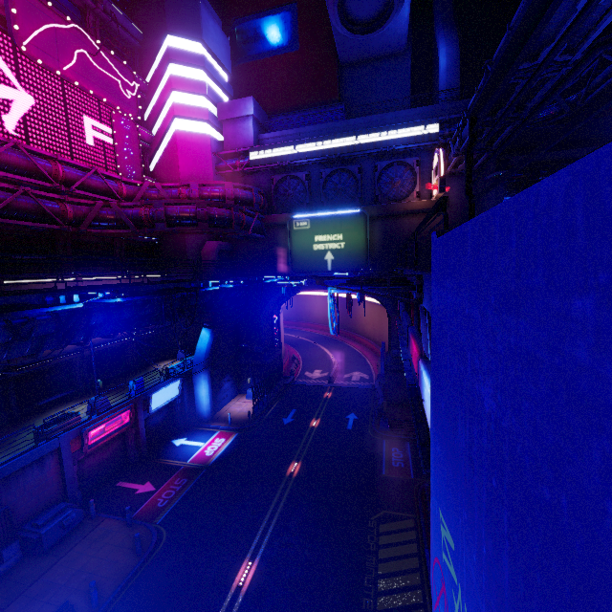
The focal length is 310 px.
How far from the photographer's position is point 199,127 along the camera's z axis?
31.7 meters

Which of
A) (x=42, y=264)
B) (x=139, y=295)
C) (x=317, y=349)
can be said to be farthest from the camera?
(x=317, y=349)

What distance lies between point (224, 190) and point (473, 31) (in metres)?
37.1

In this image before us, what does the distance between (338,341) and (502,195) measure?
113 feet

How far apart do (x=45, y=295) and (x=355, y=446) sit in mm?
20956

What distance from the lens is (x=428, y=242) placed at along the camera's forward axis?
27.2 m

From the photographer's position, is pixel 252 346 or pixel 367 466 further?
pixel 252 346

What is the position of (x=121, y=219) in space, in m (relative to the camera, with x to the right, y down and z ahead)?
(-13.49, -6.34, 22.42)

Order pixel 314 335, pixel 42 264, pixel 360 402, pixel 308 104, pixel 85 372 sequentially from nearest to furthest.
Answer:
pixel 42 264 → pixel 85 372 → pixel 360 402 → pixel 308 104 → pixel 314 335

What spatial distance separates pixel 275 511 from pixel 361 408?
1394 cm

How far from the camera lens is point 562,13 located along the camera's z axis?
11.0 meters

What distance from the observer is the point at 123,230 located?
22344 millimetres

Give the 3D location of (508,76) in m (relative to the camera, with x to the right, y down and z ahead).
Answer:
(1.51, -1.71, 2.28)

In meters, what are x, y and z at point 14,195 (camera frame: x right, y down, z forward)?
(-16.18, -6.14, 17.00)

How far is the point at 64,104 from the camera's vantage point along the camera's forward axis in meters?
21.7

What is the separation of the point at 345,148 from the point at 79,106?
21.4 m

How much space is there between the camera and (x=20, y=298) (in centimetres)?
930

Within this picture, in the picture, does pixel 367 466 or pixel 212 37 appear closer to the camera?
pixel 367 466

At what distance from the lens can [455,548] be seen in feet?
9.79

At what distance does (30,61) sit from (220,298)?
19.1 m

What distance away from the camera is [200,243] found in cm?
3216

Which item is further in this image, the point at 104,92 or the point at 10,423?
the point at 104,92

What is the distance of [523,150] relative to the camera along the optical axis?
88.4 ft
